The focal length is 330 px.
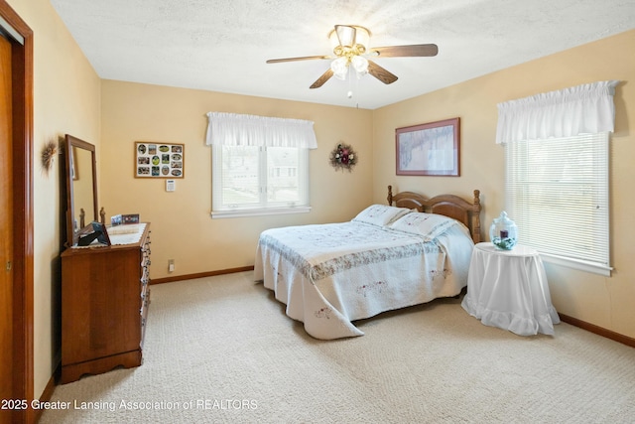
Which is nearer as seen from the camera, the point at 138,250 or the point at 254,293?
the point at 138,250

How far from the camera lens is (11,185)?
1.73 meters

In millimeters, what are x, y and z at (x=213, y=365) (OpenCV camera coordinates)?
(-752, 1116, 2424)

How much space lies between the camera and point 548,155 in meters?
3.21

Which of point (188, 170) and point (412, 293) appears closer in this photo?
point (412, 293)

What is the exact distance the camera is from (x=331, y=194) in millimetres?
5328

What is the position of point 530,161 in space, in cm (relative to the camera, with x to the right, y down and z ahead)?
(214, -51, 336)

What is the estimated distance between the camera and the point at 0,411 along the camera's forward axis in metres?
1.62

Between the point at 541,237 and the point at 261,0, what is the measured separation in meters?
3.26

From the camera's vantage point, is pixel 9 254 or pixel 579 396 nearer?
pixel 9 254

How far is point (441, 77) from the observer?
3.84m

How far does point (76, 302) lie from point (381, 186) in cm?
433

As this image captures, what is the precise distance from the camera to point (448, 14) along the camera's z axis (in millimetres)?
2357

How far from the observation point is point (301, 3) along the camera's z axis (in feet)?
7.23

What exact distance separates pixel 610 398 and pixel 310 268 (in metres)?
2.14

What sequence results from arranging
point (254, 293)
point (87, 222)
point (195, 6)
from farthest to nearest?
1. point (254, 293)
2. point (87, 222)
3. point (195, 6)

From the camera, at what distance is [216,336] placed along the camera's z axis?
9.43 ft

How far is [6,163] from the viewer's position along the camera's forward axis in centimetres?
168

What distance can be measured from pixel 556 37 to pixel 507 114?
83 centimetres

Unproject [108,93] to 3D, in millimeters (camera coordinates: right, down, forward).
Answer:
(-2410, -1362, 3854)

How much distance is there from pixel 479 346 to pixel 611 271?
130 cm

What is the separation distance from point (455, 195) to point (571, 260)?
56.5 inches

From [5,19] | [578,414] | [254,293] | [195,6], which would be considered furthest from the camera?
[254,293]
